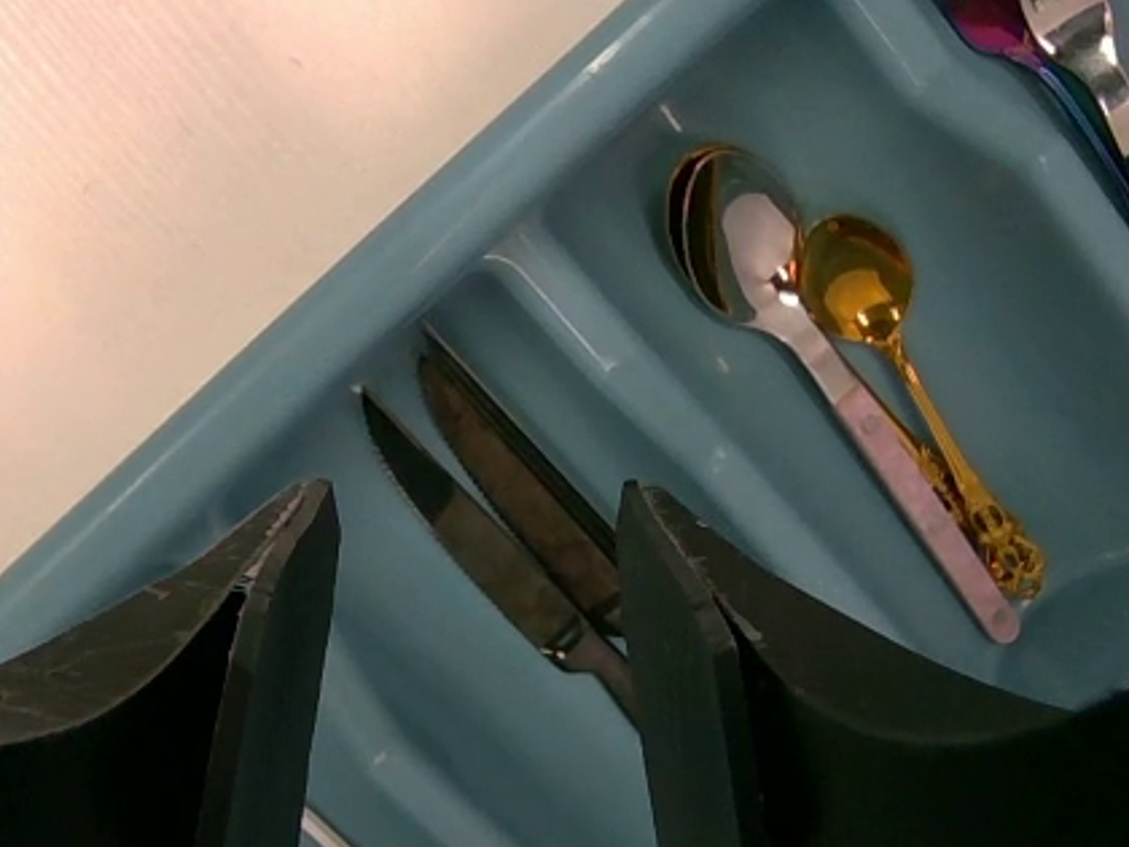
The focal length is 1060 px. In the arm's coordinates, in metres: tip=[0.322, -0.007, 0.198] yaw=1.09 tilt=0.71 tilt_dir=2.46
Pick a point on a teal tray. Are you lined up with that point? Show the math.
Teal tray: pixel (485, 773)
Spot straight below the gripper: (383, 329)
Error right in the image ≈ 0.026 m
Error up in the image ≈ -0.136 m
Image right, in the arm's axes = (cos(yaw), sin(yaw)) = (cos(1.09), sin(1.09)) = (0.462, 0.887)
Image up, in the arm's axes = (-sin(yaw), cos(yaw)) = (-0.887, 0.462)
Move = error right · image right + error up · image up = 0.026 · (0.462, 0.887) + (-0.136) · (-0.887, 0.462) = (0.133, -0.040) m
New position = tip + move = (0.322, -0.007) + (0.133, -0.040) = (0.455, -0.047) m
Length of the move = √(0.133² + (-0.040)²) = 0.139 m
Lined up (within 0.02 m)? 0.139 ≥ 0.02, so no
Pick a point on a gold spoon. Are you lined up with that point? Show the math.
Gold spoon: pixel (853, 270)
Spot straight below the gripper: (383, 329)
Error right in the image ≈ 0.147 m
Error up in the image ≈ 0.017 m
Image right, in the arm's axes = (cos(yaw), sin(yaw)) = (cos(1.09), sin(1.09)) = (0.462, 0.887)
Image up, in the arm's axes = (-sin(yaw), cos(yaw)) = (-0.887, 0.462)
Move = error right · image right + error up · image up = 0.147 · (0.462, 0.887) + 0.017 · (-0.887, 0.462) = (0.053, 0.138) m
New position = tip + move = (0.322, -0.007) + (0.053, 0.138) = (0.375, 0.131) m
Length of the move = √(0.053² + 0.138²) = 0.148 m
Lined up (within 0.02 m)? 0.148 ≥ 0.02, so no
